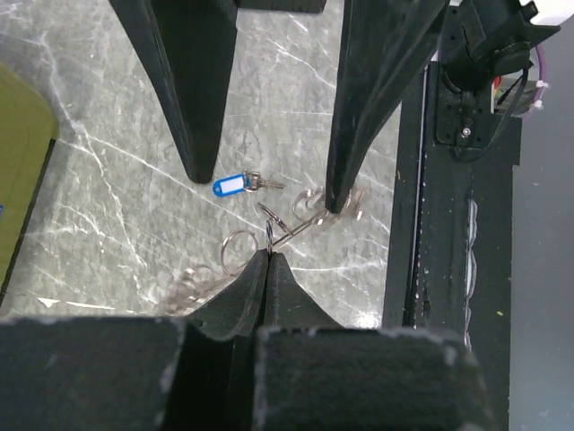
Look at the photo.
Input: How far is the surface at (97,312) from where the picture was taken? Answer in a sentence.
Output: The depth is 43.4 centimeters.
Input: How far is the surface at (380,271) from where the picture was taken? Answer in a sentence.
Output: The depth is 43.8 centimeters.
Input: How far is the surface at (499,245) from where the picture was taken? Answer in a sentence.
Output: The depth is 43.7 centimeters.
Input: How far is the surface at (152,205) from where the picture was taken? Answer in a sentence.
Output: The depth is 45.4 centimeters.
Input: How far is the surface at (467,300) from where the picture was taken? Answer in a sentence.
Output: The depth is 42.8 centimeters.
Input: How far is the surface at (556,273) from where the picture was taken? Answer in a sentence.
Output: The depth is 43.2 centimeters.
